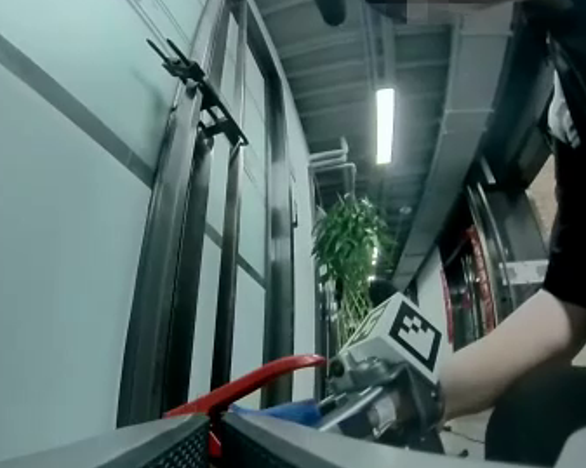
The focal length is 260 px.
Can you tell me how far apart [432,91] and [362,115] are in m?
0.764

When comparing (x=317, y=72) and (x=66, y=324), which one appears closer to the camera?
(x=66, y=324)

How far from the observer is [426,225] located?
4.510 meters

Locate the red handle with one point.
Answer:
(253,381)

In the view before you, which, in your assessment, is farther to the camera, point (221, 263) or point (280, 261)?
point (280, 261)

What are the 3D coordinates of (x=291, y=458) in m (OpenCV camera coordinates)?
(0.003, 0.064, 0.060)

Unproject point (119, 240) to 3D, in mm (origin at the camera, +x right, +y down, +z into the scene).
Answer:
(-263, 1, 348)

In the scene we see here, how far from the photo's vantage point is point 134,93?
1.419ft

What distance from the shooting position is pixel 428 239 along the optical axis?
4894 mm

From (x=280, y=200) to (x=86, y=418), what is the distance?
1187 millimetres

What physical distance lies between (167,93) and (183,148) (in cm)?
18.3

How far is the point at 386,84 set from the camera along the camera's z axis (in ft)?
7.982

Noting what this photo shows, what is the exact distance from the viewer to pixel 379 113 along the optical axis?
262.3 cm

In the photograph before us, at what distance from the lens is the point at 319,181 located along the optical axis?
360.4 centimetres

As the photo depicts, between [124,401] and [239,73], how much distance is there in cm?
112.4

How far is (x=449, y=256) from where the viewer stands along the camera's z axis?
461.2cm

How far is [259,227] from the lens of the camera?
1083 millimetres

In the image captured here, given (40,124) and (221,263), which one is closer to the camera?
(40,124)
